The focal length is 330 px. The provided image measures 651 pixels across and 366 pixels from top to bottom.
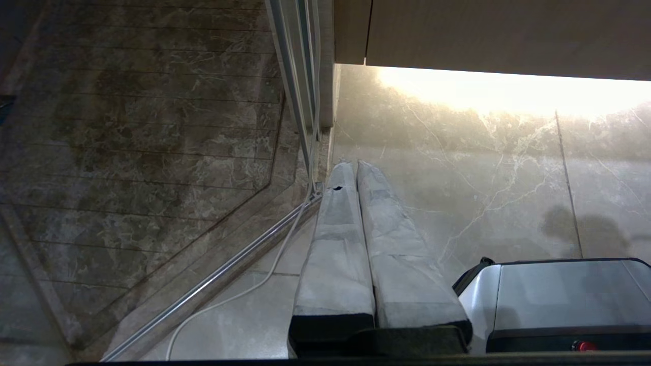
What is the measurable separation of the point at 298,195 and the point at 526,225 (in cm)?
52.6

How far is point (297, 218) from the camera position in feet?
2.41

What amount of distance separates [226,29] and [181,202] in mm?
541

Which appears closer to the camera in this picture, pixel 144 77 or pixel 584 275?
pixel 584 275

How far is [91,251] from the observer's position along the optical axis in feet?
2.36

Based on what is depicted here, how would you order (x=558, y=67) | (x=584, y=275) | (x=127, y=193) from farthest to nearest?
(x=127, y=193), (x=558, y=67), (x=584, y=275)

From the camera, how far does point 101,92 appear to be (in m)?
0.89

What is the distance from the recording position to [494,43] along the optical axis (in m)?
0.58

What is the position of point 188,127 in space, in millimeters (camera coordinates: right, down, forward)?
(-345, -153, 837)

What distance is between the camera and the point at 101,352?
2.120 feet

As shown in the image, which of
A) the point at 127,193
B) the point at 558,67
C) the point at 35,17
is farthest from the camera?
the point at 35,17

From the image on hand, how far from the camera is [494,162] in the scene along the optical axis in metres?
0.81

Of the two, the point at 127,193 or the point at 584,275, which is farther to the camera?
the point at 127,193

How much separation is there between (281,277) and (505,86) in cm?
76.3

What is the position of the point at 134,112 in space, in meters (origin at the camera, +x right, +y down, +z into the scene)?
(-0.496, -0.199, 0.861)

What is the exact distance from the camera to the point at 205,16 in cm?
98.6

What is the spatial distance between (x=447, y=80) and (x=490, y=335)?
0.67 metres

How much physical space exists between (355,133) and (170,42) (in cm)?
60.3

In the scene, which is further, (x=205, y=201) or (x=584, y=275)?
(x=205, y=201)

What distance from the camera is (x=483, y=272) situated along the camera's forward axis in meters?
0.48

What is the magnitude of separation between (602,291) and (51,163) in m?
1.14

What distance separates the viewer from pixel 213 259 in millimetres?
705

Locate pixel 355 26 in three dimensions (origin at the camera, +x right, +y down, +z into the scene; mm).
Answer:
(53, -280, 573)
